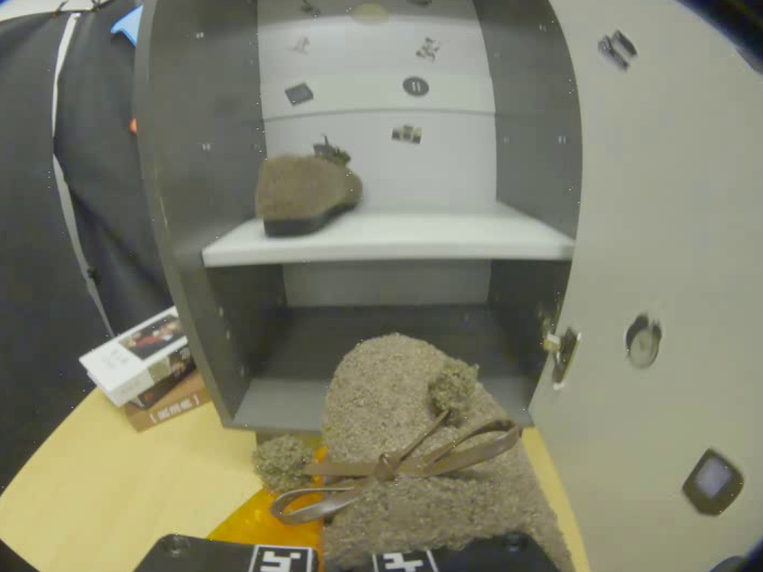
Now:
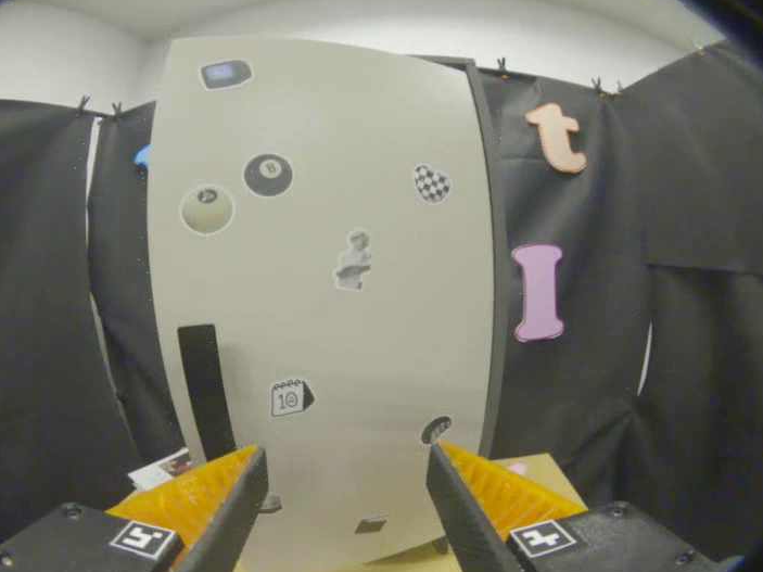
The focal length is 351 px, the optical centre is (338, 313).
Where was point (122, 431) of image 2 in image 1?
[92, 313]
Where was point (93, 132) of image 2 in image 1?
[68, 27]
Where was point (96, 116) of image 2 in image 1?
[72, 13]
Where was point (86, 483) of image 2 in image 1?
[57, 388]
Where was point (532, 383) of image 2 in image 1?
hidden
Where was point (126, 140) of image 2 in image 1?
[103, 22]
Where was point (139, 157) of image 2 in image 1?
[117, 27]
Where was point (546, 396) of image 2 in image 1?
hidden
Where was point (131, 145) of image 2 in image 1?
[109, 22]
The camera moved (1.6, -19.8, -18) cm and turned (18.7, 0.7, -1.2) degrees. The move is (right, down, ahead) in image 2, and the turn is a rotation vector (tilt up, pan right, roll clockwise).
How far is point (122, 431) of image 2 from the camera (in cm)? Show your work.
Same point in image 1: (92, 313)
Lens distortion: too large to triangulate
Depth by eye ≈ 98.3 cm
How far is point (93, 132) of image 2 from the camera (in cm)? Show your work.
Same point in image 1: (68, 27)
Lens distortion: too large to triangulate
Depth by eye ≈ 87.2 cm
